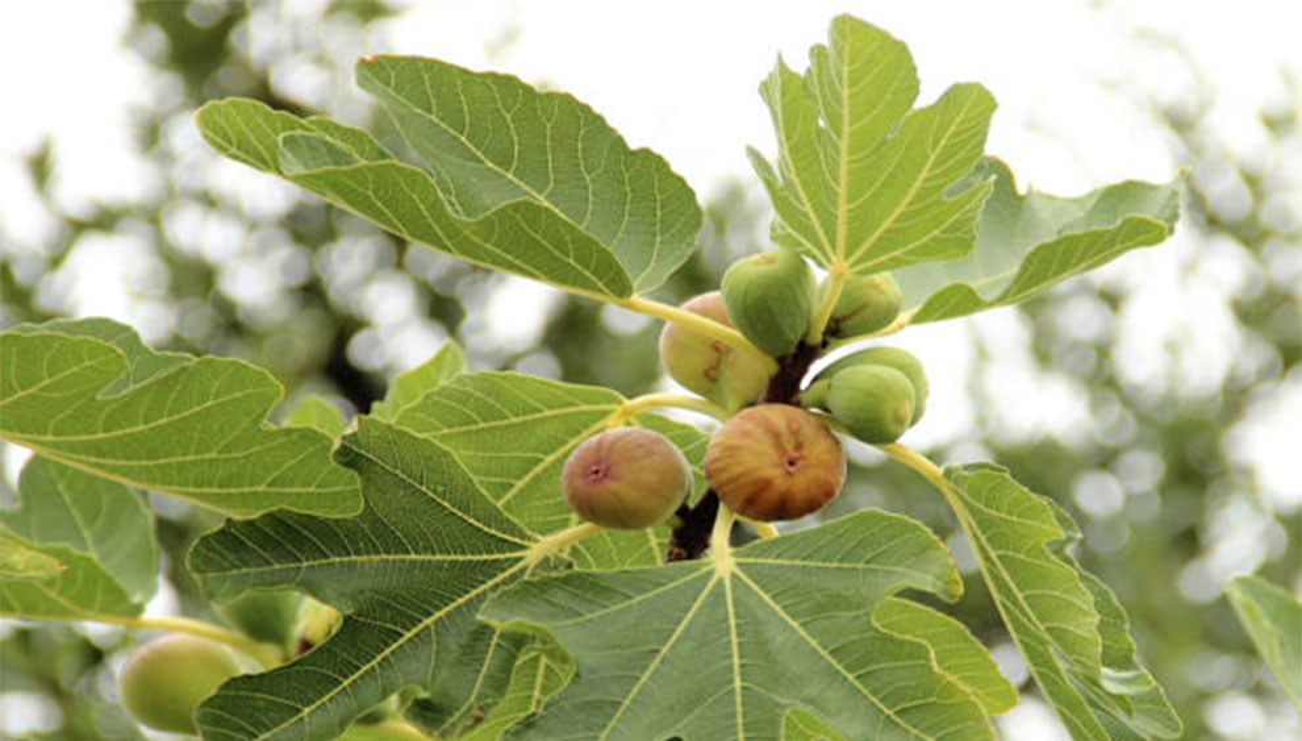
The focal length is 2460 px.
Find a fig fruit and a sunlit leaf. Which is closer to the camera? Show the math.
Fig fruit: pixel (775, 462), depth ~ 70.6 cm
Sunlit leaf: pixel (1038, 242), depth ~ 83.7 cm
Compare the depths: 70.6 < 83.7
Closer to the camera: fig fruit
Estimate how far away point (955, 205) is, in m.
0.74
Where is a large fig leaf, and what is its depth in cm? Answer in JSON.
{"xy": [484, 175], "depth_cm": 74.6}
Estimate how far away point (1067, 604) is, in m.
0.72
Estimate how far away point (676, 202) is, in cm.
75.5
